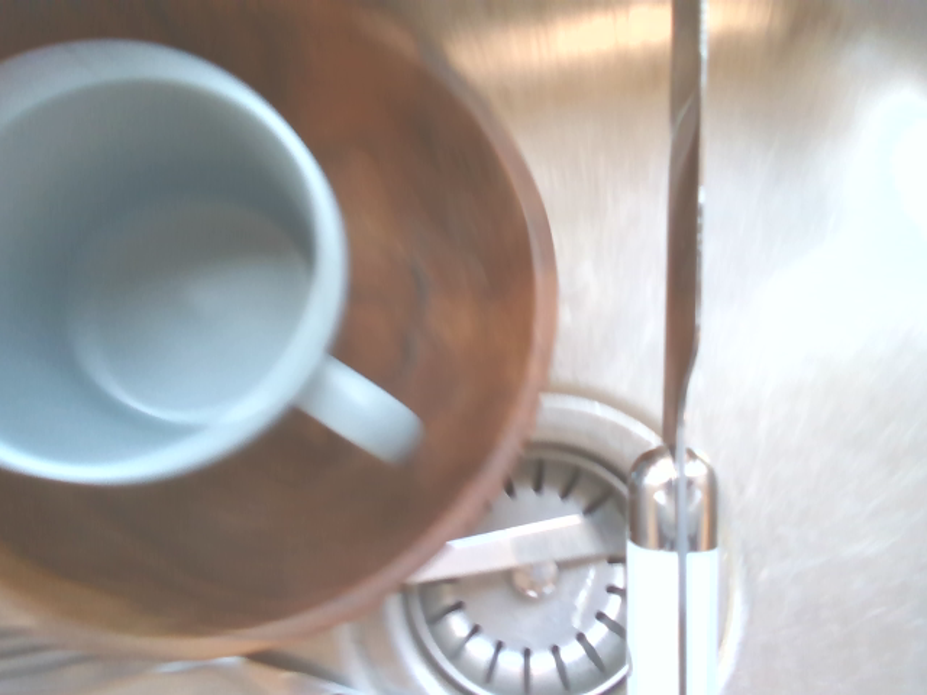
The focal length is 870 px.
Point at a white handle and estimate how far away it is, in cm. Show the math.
Location: (342, 398)
Edges: (345, 438), (379, 388)
Size in the image = sqrt((379 - 345)^2 + (438 - 388)^2) = 60 px
Physical size ≈ 1.3 cm
Distance = focal length * physical size / size in the image = 870 * 1.3 / 60 = 18.9 cm
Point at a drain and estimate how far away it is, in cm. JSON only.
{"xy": [536, 629], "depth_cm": 27.0}
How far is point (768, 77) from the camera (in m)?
0.289
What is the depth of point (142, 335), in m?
0.257
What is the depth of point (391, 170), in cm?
26.6
